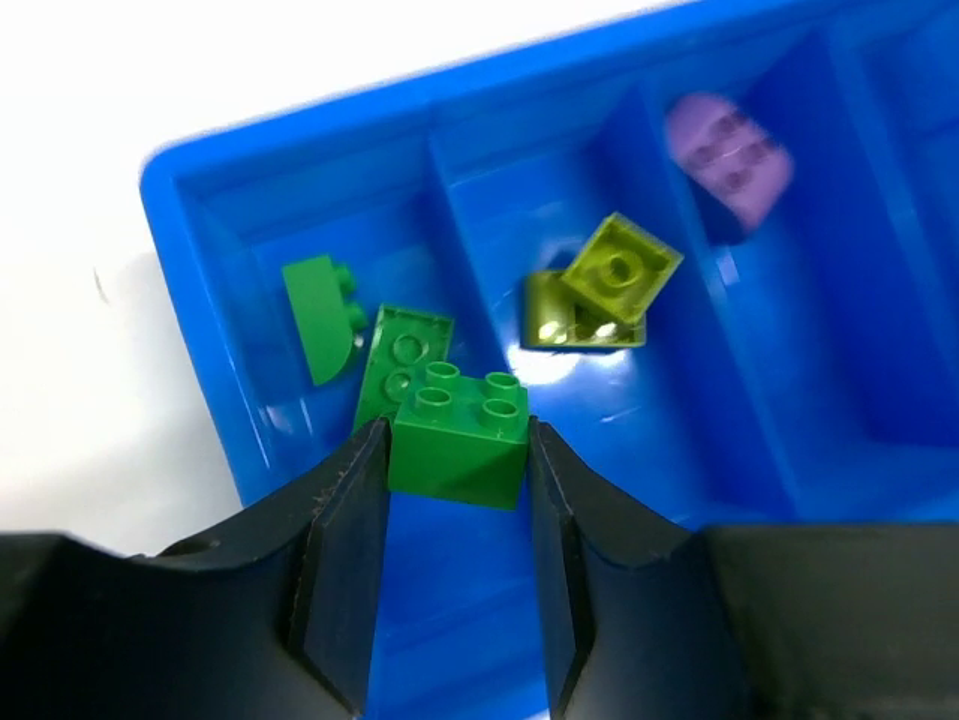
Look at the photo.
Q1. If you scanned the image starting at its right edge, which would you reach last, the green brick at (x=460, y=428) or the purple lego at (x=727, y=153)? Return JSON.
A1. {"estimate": "the green brick"}

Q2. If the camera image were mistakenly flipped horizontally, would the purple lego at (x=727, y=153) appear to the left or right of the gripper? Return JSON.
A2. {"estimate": "left"}

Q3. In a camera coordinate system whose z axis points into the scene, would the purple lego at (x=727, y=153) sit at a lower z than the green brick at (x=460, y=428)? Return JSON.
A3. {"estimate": "no"}

